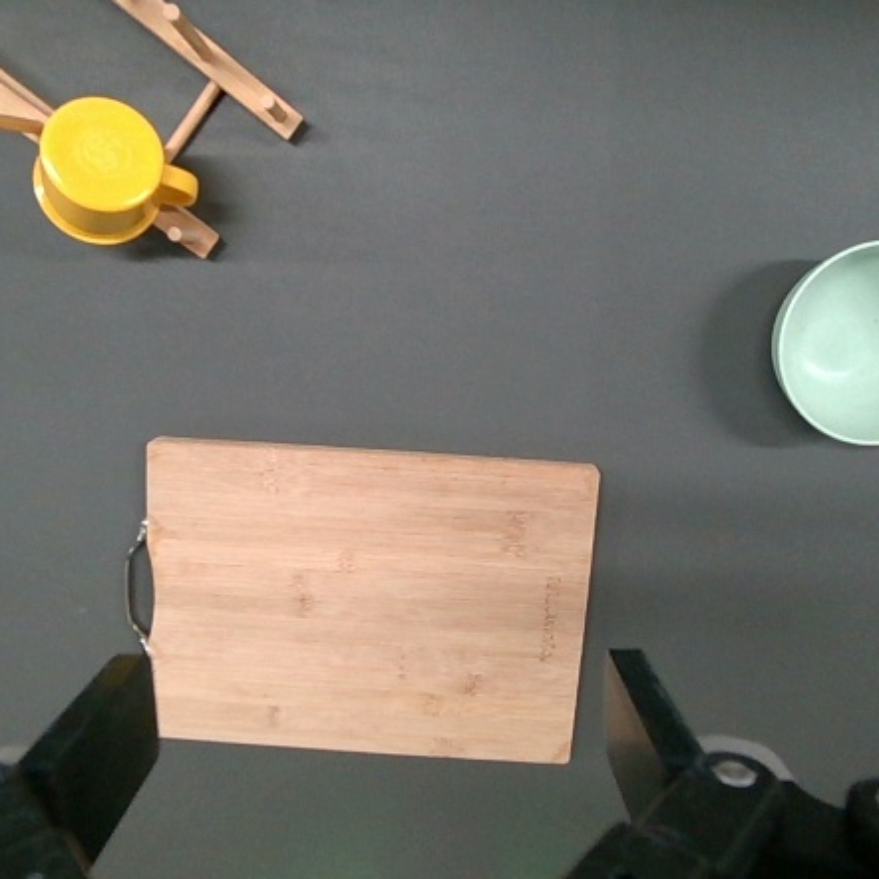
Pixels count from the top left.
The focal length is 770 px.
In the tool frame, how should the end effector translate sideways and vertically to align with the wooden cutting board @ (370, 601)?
Move the gripper 0.036 m left and 0.117 m down.
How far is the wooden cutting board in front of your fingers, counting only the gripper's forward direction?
Looks like 0.405 m.
